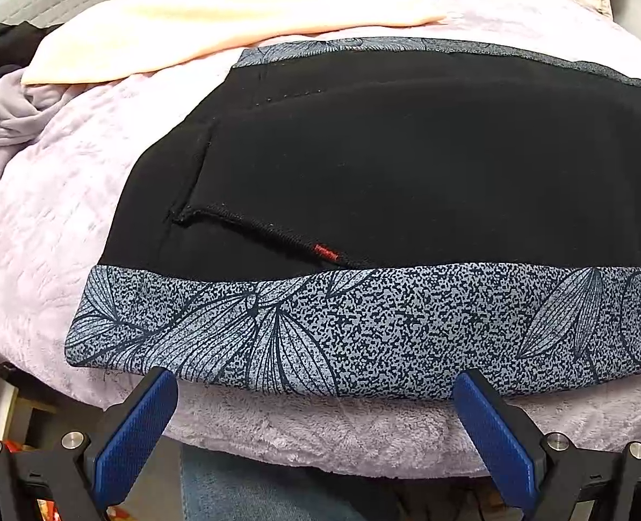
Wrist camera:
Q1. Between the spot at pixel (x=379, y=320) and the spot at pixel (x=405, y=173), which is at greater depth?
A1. spot at pixel (x=405, y=173)

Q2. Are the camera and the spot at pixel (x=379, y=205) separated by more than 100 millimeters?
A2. yep

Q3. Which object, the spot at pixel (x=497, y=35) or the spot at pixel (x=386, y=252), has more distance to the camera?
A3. spot at pixel (x=497, y=35)

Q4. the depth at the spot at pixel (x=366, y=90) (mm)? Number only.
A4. 182

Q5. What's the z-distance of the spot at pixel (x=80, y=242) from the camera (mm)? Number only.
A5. 195

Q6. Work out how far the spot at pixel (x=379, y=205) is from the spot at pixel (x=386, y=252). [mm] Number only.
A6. 24

